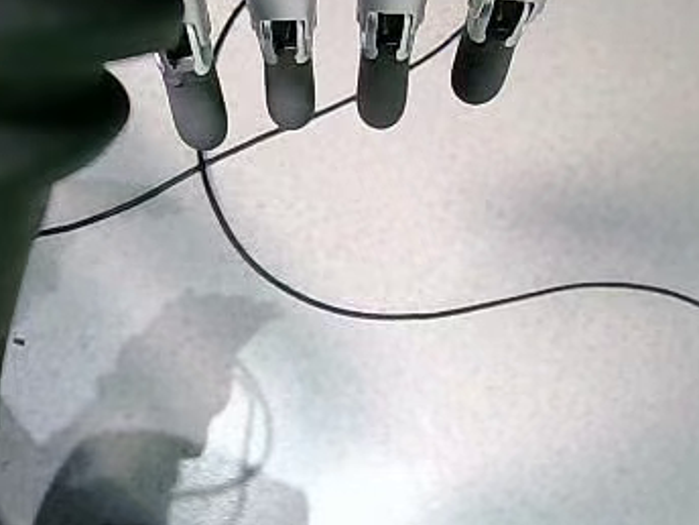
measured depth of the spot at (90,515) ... 19 inches
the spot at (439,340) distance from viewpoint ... 22 inches
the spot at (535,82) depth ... 25 inches
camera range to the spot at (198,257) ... 21 inches
